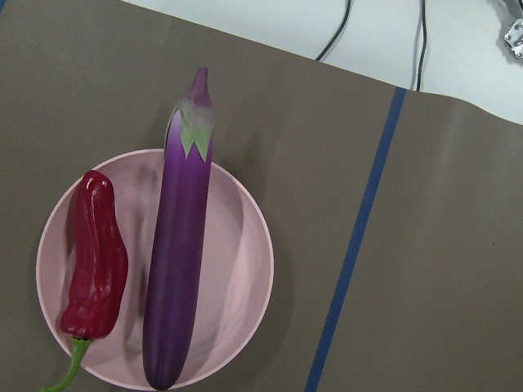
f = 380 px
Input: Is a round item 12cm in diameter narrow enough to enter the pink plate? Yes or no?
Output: Yes
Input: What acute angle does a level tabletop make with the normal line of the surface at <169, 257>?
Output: 81°
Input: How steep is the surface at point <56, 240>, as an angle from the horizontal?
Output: 55°
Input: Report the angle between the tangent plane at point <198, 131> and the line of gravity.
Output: 62°
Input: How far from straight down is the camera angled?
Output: 6°
